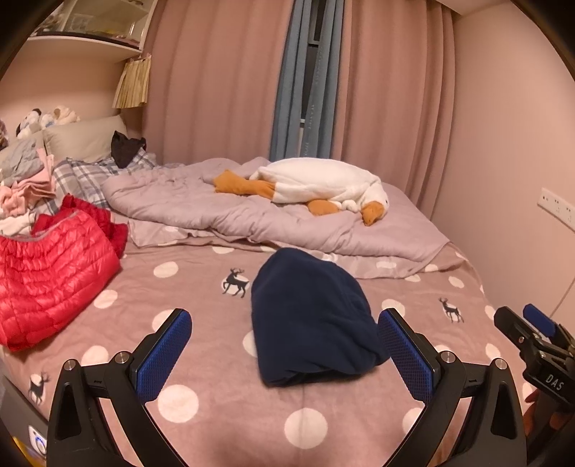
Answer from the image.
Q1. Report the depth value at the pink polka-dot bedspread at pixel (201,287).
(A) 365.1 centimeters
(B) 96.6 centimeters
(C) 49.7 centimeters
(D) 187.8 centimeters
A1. (C)

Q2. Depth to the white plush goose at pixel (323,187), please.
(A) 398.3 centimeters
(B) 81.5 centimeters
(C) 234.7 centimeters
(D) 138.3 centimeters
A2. (B)

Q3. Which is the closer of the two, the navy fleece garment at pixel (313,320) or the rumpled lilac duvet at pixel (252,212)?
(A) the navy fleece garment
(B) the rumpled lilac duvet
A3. (A)

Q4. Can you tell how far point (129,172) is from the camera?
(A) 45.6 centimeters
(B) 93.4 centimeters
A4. (B)

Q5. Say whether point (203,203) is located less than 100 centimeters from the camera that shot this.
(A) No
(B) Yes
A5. (B)

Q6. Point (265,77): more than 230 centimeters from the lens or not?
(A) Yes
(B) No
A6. (B)

